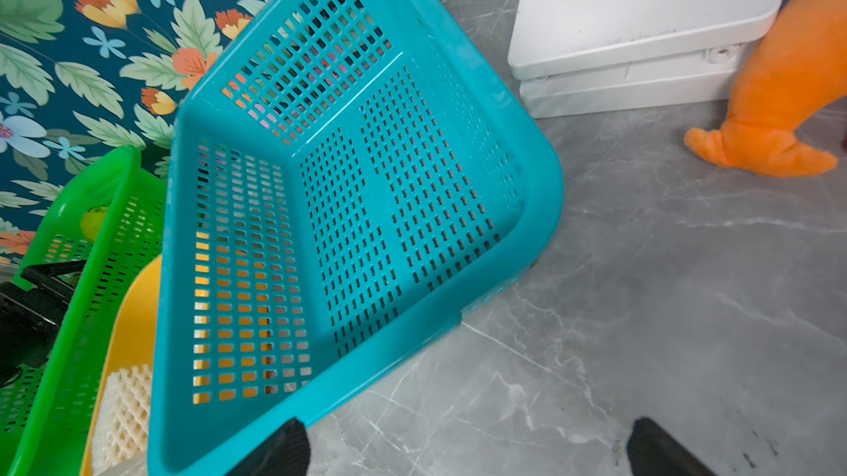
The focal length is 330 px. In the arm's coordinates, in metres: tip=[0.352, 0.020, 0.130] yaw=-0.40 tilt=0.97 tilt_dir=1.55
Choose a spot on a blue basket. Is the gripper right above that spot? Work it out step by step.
Blue basket: at (331, 193)
Spot straight below the gripper: (557, 420)
Gap right in the image ≈ -0.209 m
Gap up in the image ≈ 0.196 m
Image right, in the arm's axes = (cos(yaw), sin(yaw)) = (cos(-0.40), sin(-0.40)) = (0.921, -0.389)
Image up, in the arm's axes = (-sin(yaw), cos(yaw)) = (0.389, 0.921)
Move = gap right × image right + gap up × image up = -0.209 × (0.921, -0.389) + 0.196 × (0.389, 0.921) = (-0.116, 0.262) m
Target = tip + move = (0.352, 0.020) + (-0.116, 0.262) = (0.236, 0.282) m
Length of the move = √((-0.116)² + 0.262²) = 0.287 m
Lined up (within 0.02 m)? 0.287 ≥ 0.02, so no
